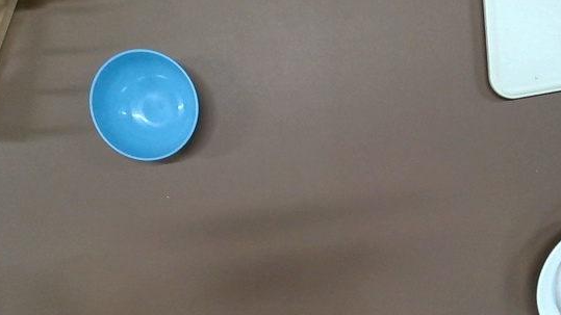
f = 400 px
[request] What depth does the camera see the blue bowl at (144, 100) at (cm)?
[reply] 53.7 cm
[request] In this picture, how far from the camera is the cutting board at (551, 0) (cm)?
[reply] 52.0 cm
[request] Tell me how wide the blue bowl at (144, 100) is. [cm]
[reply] 13.6 cm
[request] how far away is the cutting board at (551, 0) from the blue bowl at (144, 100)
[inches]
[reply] 21.6 in
